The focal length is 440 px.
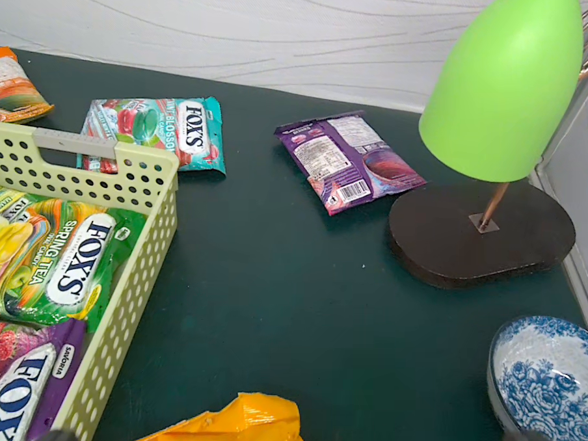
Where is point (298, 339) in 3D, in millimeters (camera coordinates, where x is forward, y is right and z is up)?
(402, 5, -100)

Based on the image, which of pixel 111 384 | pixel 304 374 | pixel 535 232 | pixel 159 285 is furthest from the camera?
pixel 535 232

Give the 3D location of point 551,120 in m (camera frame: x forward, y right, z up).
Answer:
(0.276, 0.160, 0.058)

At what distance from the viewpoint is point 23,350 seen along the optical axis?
0.335 metres

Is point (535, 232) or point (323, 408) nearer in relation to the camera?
point (323, 408)

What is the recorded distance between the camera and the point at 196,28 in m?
0.624

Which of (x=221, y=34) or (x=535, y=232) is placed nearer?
(x=535, y=232)

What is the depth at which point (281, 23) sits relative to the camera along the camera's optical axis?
0.603m

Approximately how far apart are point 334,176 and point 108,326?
0.305m

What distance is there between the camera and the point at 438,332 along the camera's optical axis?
42.8cm

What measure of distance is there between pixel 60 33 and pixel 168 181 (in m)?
0.424

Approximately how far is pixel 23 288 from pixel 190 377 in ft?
0.529

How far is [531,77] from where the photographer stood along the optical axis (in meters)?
0.258

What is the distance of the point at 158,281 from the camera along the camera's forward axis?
1.380ft

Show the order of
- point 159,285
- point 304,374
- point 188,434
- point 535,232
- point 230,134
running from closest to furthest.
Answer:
point 188,434
point 304,374
point 159,285
point 535,232
point 230,134

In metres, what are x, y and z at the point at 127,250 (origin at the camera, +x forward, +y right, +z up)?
(0.420, -0.161, -0.027)

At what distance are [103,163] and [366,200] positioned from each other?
286mm

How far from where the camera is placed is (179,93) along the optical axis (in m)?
0.637

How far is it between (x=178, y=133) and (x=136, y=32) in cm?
21.1

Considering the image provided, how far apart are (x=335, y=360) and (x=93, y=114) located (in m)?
0.396

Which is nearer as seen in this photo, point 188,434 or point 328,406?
point 188,434

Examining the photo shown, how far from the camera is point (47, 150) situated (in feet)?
1.700

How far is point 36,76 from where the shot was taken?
61.4 centimetres
